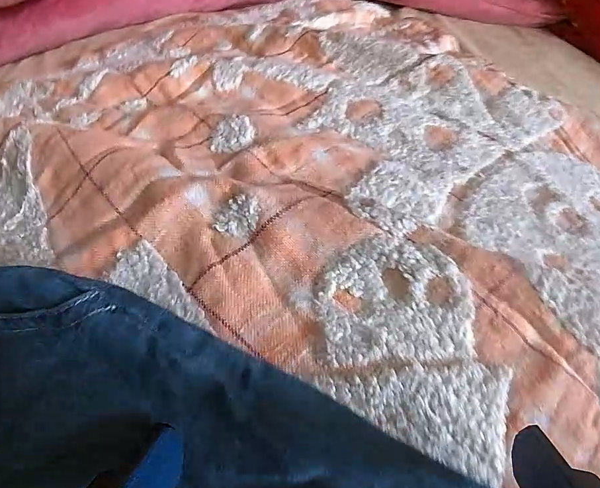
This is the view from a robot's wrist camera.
more distant: point column 395, row 259 or point column 489, row 180: point column 489, row 180
estimated 3D distance, point column 489, row 180 to point column 395, row 259 (centimetres): 10.1
farther from viewpoint point column 344, row 353 vs point column 175, row 61: point column 175, row 61
point column 562, row 480 camera depth (centimetres): 6.4
more distant of point column 240, row 79 / point column 128, row 467: point column 240, row 79
spatial distance point column 175, row 61 to point column 344, row 353 (centimetres): 22.1
spatial distance point column 562, row 480 to point column 240, row 79 (centimetres): 25.3
